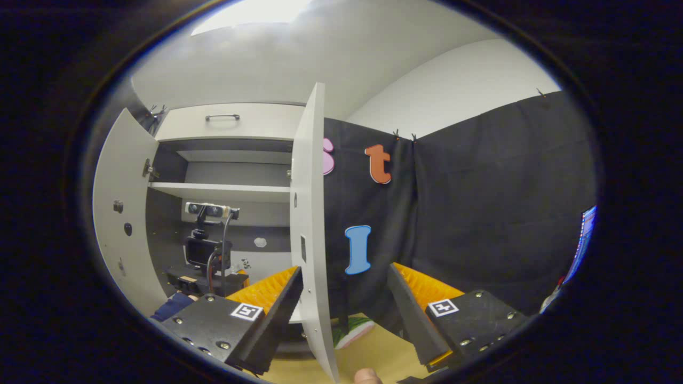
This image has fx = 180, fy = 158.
- Along the viewing direction, how far away is the point at (366,76)?
1) 218.5 cm
2) 591.7 cm
3) 132.7 cm
4) 359.5 cm
- 3
- The point at (249,126) is it farther from camera than the point at (361,217)?
1) Yes
2) No
- 2
- How far does the camera sit from the point at (279,300)?
1) 2.7 cm
2) 4.8 cm
3) 8.5 cm
4) 15.2 cm
- 3
- How far is the point at (344,206) from me, looking through this camera?
1) 316.5 cm
2) 166.7 cm
3) 46.3 cm
4) 87.8 cm
- 4
- farther from camera: the point at (425,98) than the point at (478,211)?
1) No
2) Yes
- 2
